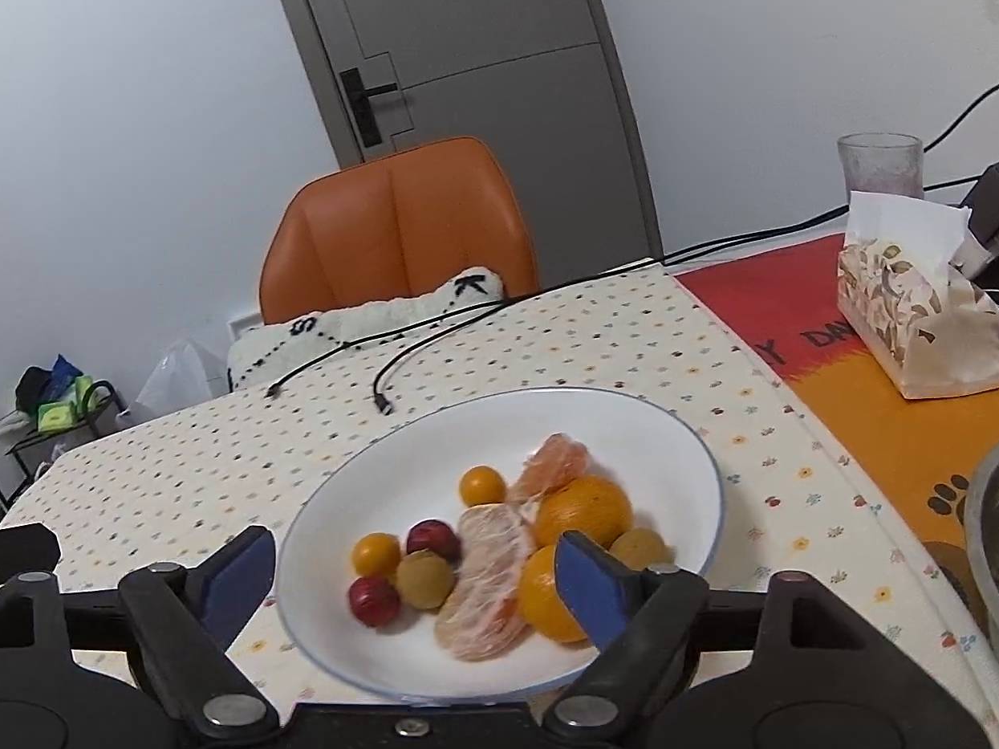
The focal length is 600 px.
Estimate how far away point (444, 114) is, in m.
1.570
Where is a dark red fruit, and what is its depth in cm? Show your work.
Location: (375, 601)
Endpoints: (362, 577), (385, 624)
Apparent span = √((385 - 362)² + (624 - 577)²) = 52 px
True span ≈ 2.4 cm
Depth = focal length · true span / apparent span = 600 · 2.4 / 52 = 27.7 cm
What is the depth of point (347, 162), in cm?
162.5
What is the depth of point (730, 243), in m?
0.539
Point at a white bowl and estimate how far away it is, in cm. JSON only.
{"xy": [401, 482], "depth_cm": 33.3}
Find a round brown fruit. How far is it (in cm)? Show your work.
Location: (424, 580)
Endpoints: (408, 603), (440, 555)
Apparent span = √((440 - 408)² + (603 - 555)²) = 58 px
True span ≈ 2.6 cm
Depth = focal length · true span / apparent span = 600 · 2.6 / 58 = 26.9 cm
